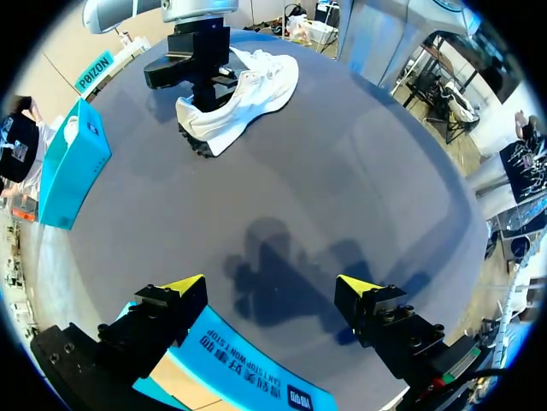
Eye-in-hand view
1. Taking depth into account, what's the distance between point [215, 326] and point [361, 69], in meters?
0.967 meters
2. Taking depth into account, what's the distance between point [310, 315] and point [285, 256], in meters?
0.107 meters
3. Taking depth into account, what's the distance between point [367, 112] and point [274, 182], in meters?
0.277 meters
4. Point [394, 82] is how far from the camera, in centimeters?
54.9 centimeters
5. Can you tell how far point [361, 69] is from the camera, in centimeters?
53.6 centimeters
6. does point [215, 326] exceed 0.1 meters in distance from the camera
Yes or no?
yes
